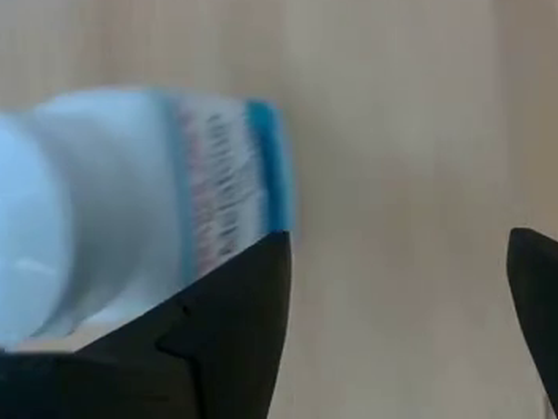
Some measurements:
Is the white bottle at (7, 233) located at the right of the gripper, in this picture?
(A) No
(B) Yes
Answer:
(A) No
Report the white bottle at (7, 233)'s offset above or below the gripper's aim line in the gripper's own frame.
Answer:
up: 1.7 cm
